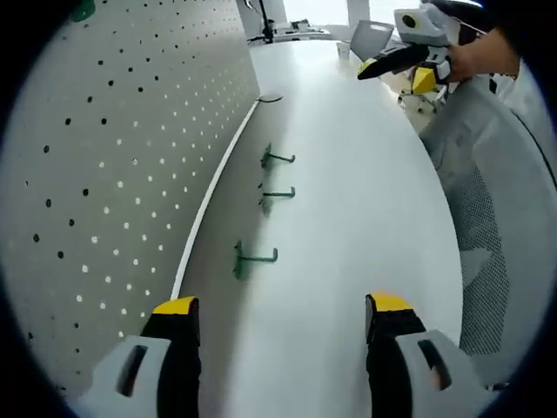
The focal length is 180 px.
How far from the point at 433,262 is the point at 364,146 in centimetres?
20.1

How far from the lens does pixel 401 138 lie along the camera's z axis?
26.2 cm

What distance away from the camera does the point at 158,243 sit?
6.37 inches

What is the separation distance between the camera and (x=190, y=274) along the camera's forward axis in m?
0.198

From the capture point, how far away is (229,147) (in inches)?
11.67

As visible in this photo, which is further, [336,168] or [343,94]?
[343,94]

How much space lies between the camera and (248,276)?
18.8cm

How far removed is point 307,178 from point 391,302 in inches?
7.52

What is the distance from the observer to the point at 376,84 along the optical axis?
1.321 feet

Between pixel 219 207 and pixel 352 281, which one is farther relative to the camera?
pixel 219 207

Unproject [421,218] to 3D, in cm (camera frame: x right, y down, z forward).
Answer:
(18.0, 0.6, 18.5)

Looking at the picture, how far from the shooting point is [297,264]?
0.614 feet

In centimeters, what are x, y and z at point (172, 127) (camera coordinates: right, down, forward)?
(-12.0, -9.5, 16.3)

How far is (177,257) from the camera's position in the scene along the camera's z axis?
0.191 meters

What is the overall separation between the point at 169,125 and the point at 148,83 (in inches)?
2.29

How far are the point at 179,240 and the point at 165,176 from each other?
0.079 meters

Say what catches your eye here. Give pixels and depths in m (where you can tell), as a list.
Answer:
- white table (348, 218): 0.204 m
- mesh chair (496, 235)
- white pegboard (104, 165)

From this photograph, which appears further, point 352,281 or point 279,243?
point 279,243
